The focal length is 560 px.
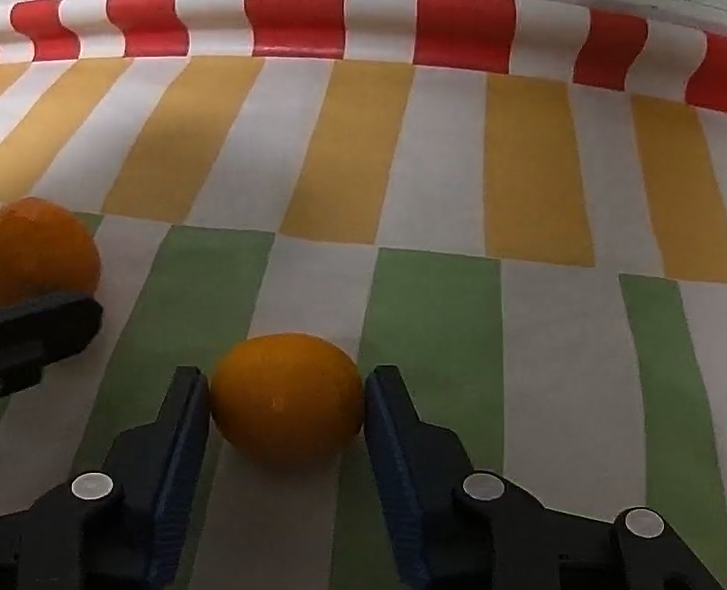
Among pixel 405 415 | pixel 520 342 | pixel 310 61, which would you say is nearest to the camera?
pixel 405 415

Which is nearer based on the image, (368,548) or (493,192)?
(368,548)

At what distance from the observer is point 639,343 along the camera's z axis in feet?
0.50

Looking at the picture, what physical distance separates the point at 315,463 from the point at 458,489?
0.06 meters

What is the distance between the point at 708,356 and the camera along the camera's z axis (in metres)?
0.15

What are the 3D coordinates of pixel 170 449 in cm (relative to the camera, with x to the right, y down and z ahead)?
(-3.2, 2.7, 8.9)

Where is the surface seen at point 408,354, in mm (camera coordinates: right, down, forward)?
(12, 16, 151)

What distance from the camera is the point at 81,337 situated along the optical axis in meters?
0.13

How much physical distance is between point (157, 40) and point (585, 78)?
8.16 inches

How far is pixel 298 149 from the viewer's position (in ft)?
0.66

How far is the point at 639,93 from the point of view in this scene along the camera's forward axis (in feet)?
0.75

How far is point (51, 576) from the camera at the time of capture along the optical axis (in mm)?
56

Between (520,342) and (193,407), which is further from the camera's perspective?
(520,342)

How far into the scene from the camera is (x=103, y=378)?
0.14 m

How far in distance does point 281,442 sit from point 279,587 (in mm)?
36

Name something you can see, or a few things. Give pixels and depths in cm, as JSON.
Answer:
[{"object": "smaller orange", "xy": [286, 399], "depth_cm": 11.3}]

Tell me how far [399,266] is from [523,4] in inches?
5.11

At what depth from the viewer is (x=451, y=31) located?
0.22 m
